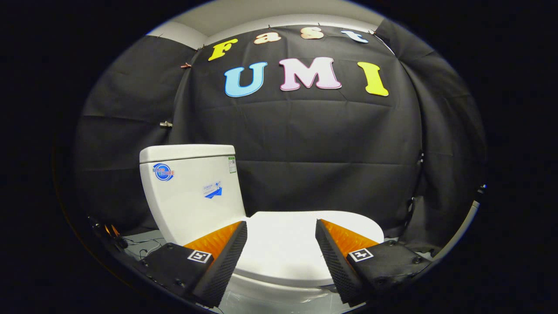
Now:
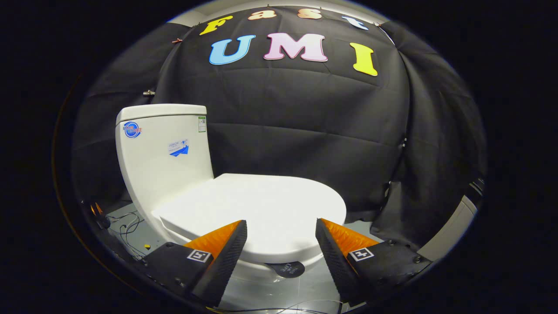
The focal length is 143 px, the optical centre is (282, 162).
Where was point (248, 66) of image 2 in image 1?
[266, 99]
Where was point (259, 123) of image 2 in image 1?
[285, 159]
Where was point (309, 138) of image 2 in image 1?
[335, 169]
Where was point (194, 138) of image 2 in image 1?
[226, 179]
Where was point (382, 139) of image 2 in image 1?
[401, 160]
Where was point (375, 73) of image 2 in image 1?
[386, 92]
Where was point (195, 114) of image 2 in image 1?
[225, 155]
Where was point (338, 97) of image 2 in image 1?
[357, 125]
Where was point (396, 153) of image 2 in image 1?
[416, 170]
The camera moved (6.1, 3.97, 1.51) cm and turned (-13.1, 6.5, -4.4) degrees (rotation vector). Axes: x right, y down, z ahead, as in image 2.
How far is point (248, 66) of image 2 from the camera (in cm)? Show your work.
In image 1: (266, 99)
Lens distortion: too large to triangulate
Depth: about 61.9 cm
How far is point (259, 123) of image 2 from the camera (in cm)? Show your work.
In image 1: (285, 159)
Lens distortion: too large to triangulate
Depth: about 72.3 cm
